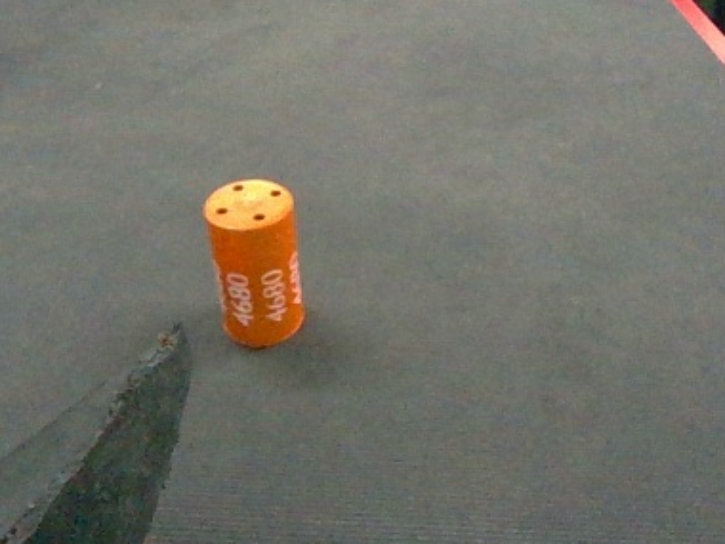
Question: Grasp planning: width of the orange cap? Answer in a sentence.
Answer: Width-wise, the orange cap comes in at 4.3 centimeters.

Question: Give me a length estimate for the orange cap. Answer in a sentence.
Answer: Tip to tip, the orange cap measures about 9.2 centimeters.

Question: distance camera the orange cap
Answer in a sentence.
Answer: The distance between the lens and the orange cap is 38.3 centimeters.

